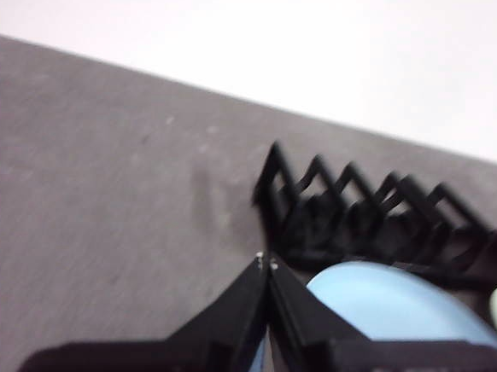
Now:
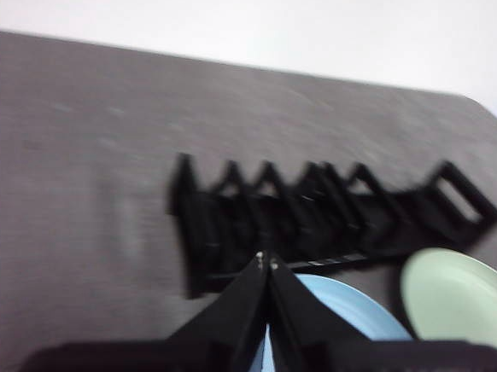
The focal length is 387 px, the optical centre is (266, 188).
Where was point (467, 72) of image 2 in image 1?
out of view
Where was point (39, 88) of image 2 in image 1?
[154, 106]
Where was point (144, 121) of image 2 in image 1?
[235, 140]
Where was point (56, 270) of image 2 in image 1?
[156, 222]
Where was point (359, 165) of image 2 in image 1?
[439, 185]
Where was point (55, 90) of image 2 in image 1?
[165, 109]
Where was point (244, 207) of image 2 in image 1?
[329, 192]
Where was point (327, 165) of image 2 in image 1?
[408, 178]
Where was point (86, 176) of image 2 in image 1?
[185, 166]
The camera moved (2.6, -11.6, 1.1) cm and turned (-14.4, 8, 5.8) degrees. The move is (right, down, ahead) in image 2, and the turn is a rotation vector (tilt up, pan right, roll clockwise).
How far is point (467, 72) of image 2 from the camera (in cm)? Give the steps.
Same point in image 1: out of view, so can't triangulate
Estimated depth ≈ 101.4 cm
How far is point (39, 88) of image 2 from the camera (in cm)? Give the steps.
Same point in image 1: (154, 106)
Lens distortion: small
Corrected for the turn = (154, 106) rotated by (14.4, -8, -5.8) degrees = (64, 5)
Parallax in y = 5 - 88 = -83 px
Pixels from centre = 5 - 188 = -183 px
Depth = (focal length * move down - pixels from centre * move ahead) / parallax = (387 * (-11.6) - (-183) * 1.1) / (-83) = (-4489.2 - (-201.3)) / (-83) = -4287.9 / (-83) = 51.7 cm
